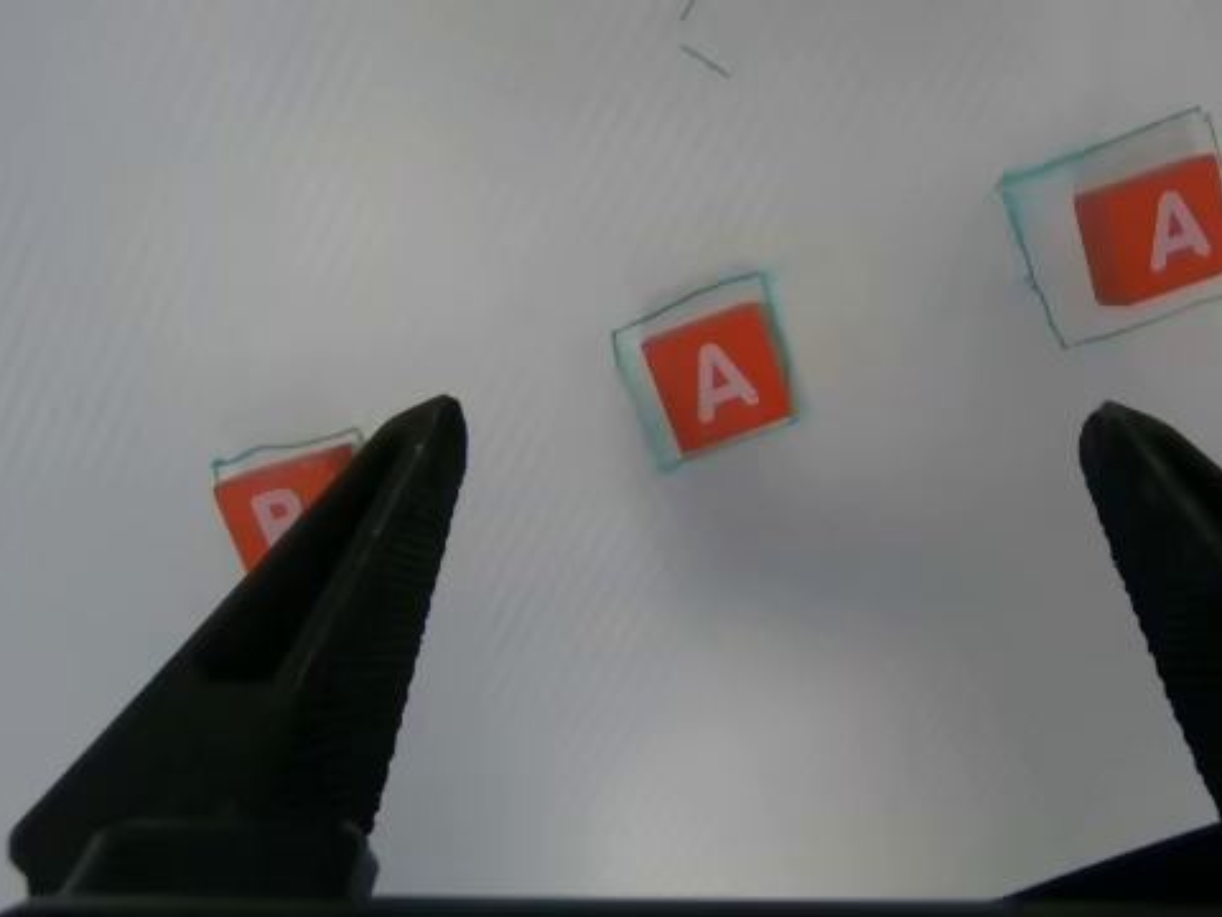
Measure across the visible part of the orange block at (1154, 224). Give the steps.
True size ≈ 2.9 cm
Edge pixels: (1139, 177), (1176, 288)
Size in the image = √((1176 - 1139)² + (288 - 177)²) = 117 px
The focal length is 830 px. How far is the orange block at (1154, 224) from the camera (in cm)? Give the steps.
Distance = focal length × true size / size in the image = 830 × 2.9 / 117 = 20.6 cm
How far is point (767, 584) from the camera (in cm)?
22.7
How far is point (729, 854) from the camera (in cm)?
24.3
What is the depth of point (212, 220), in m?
0.199
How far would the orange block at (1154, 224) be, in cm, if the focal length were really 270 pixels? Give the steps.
Distance = focal length × true size / size in the image = 270 × 2.9 / 117 = 6.7 cm
